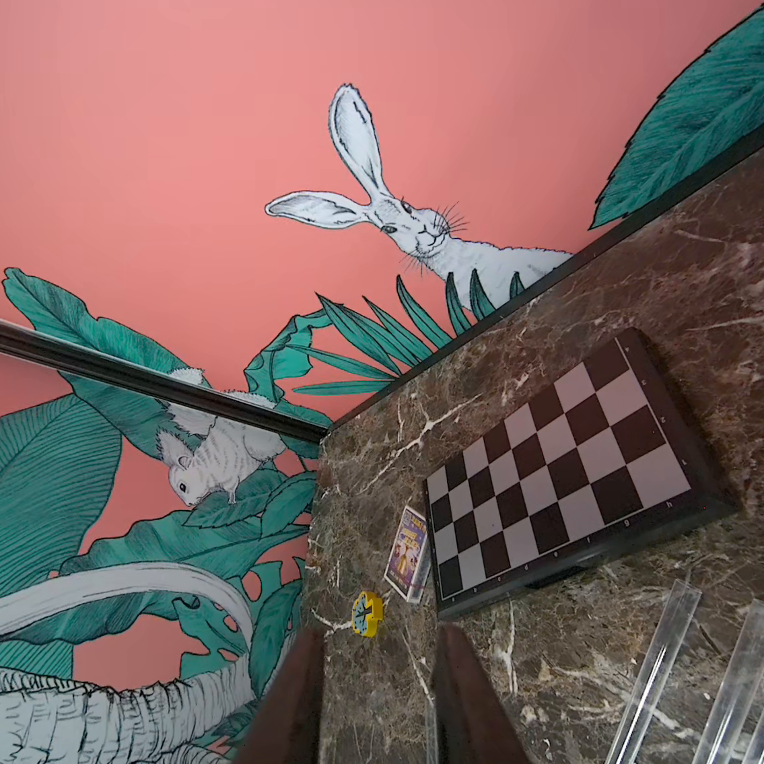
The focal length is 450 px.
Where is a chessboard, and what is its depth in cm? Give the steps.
Pixel: (588, 476)
Edges: (523, 405), (588, 565)
Span in pixels = sqrt((588 - 523)^2 + (565 - 405)^2) = 173 px
Actual span: about 14.1 cm
Depth = focal length * actual span / span in pixels = 450 * 14.1 / 173 = 36.7 cm
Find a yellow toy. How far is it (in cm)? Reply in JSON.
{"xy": [368, 608], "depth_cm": 58.5}
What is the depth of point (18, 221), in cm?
54.6
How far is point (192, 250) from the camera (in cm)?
56.4
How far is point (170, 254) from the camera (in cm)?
57.3
